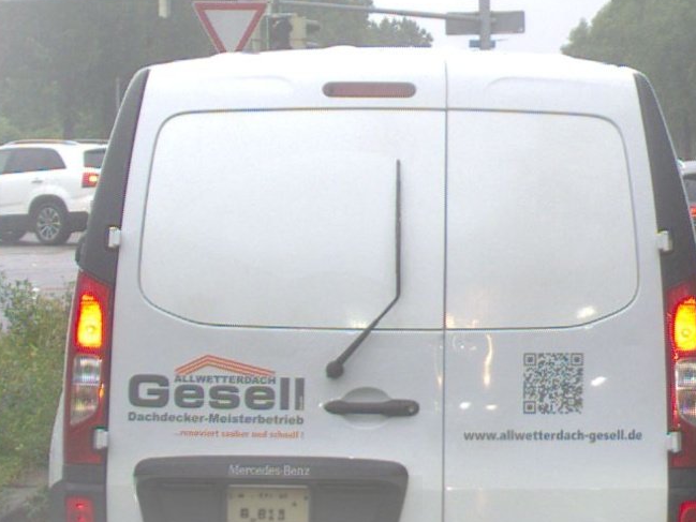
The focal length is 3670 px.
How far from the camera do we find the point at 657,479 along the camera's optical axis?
29.2 feet

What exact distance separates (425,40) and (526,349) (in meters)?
0.78

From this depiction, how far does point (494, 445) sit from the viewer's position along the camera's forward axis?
8.88 metres

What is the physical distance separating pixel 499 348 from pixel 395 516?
47cm

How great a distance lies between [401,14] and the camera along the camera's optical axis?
8855mm

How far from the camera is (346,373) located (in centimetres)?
886

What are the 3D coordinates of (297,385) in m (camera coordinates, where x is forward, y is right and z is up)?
(8.87, -0.12, -0.30)

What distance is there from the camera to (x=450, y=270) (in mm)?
8854

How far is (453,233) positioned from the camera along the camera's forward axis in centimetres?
886

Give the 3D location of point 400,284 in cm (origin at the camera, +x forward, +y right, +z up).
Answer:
(887, 13, -6)

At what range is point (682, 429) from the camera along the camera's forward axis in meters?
8.89

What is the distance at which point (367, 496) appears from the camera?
8863mm

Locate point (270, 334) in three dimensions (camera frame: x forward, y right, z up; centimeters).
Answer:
(887, -19, -18)

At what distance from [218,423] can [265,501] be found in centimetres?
22

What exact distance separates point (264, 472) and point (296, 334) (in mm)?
342

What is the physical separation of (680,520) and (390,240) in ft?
3.18

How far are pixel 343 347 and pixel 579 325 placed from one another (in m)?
0.57

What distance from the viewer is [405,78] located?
896 cm
